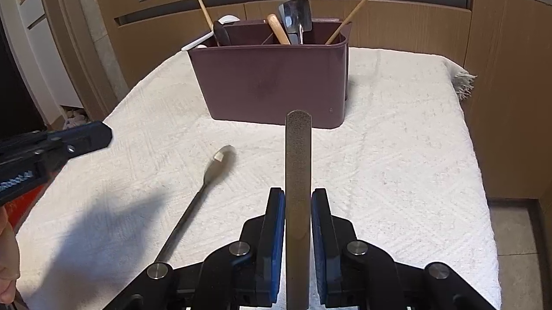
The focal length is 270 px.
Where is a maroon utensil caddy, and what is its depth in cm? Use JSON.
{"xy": [259, 79], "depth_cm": 29.0}
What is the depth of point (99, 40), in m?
0.626
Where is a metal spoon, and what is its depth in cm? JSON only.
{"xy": [217, 169], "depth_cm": 27.9}
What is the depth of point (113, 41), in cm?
66.7
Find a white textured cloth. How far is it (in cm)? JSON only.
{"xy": [399, 169], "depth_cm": 25.2}
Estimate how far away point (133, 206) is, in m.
0.244
